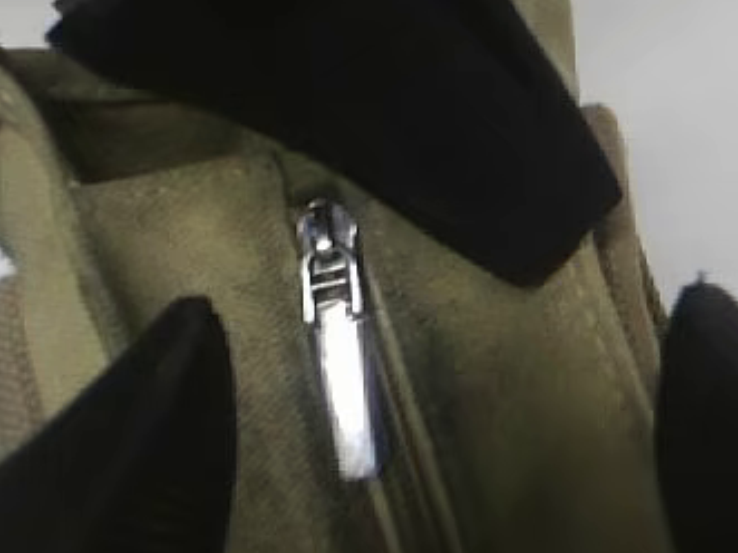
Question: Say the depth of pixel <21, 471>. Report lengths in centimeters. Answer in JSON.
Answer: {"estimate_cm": 8.9}

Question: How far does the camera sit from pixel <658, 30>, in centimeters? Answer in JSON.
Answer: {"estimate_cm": 37.8}

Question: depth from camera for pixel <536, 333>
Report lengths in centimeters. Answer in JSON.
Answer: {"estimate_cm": 18.0}

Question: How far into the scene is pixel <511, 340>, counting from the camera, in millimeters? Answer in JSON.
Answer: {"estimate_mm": 181}

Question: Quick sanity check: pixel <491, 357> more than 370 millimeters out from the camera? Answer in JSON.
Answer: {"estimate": false}

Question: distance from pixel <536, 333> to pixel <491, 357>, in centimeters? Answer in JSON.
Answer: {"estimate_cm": 0.8}

